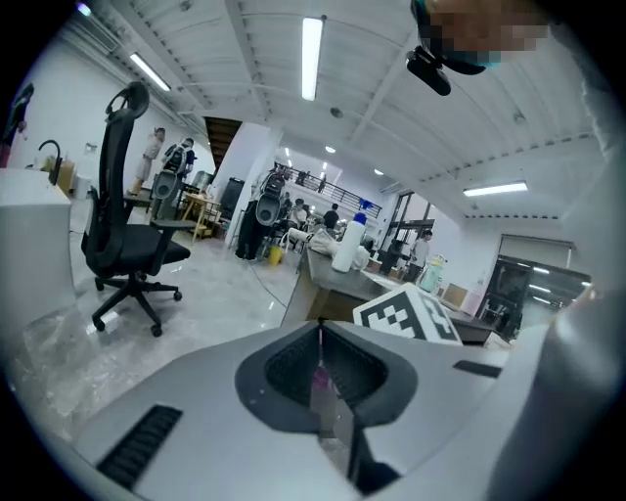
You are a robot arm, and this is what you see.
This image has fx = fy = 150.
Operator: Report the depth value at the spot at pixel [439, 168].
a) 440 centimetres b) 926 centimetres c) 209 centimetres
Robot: c
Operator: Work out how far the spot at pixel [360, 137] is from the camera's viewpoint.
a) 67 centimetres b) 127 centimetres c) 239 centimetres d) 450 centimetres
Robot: c
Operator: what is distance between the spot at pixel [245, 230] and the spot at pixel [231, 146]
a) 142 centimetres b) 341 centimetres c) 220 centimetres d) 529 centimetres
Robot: c
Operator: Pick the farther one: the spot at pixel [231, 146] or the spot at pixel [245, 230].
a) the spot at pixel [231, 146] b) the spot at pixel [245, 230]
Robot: a
